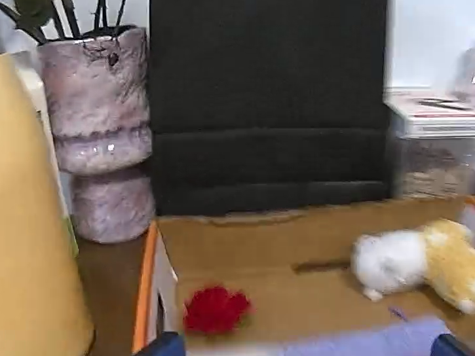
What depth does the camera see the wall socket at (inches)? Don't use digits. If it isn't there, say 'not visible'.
not visible
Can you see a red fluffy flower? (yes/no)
yes
